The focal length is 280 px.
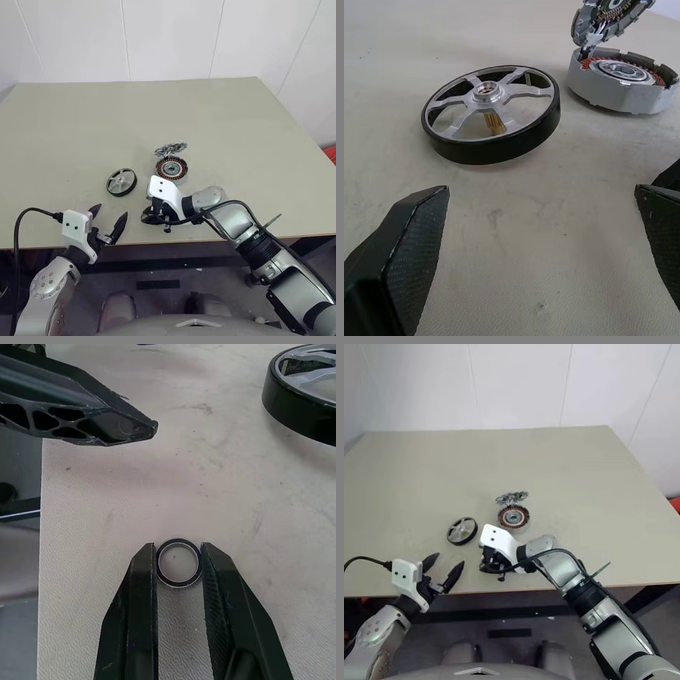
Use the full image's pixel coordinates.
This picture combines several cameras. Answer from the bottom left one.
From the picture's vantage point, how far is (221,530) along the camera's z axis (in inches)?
4.48

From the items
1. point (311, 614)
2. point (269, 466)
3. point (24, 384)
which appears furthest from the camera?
point (269, 466)

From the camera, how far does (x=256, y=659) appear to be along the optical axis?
6.1cm

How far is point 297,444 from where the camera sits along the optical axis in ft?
0.45

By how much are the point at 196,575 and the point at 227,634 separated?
0.04 metres

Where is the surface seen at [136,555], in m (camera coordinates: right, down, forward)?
(-0.010, 0.013, 0.085)

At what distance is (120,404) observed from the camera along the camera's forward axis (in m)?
0.08

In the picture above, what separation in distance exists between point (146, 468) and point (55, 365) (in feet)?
0.21

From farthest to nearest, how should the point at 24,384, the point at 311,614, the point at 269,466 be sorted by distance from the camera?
1. the point at 269,466
2. the point at 311,614
3. the point at 24,384

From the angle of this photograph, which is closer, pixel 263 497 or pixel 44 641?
pixel 44 641

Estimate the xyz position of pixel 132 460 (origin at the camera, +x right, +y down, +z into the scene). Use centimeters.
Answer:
(-1.7, -2.5, 13.1)

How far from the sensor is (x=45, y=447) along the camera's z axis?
0.13m

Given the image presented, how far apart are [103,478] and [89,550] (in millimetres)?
36

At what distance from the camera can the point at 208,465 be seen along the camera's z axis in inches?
5.19

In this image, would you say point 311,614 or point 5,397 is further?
point 311,614

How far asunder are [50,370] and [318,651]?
0.12 meters

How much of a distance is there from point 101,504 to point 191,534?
40 millimetres

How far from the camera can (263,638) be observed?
66 mm

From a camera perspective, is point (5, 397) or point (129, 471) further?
point (129, 471)

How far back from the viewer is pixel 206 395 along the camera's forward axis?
6.28 inches

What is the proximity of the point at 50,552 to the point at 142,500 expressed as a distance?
43 mm

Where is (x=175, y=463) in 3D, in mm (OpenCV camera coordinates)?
(4, -23, 132)

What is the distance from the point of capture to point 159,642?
90 millimetres
